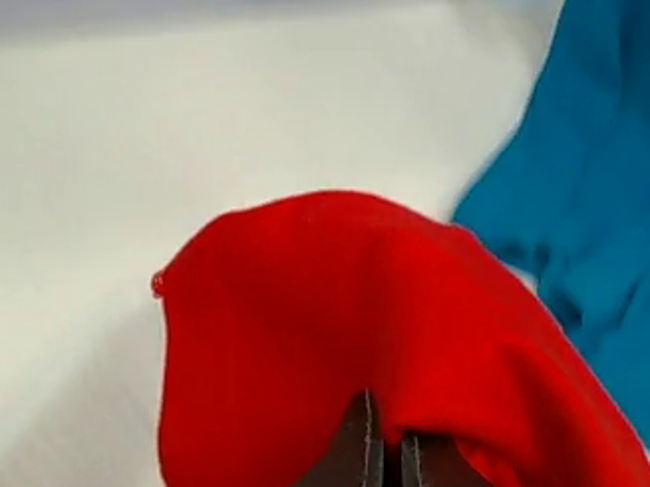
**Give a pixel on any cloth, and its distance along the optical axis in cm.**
(346,330), 14.4 cm

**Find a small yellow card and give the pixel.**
The camera can't see the small yellow card from here.

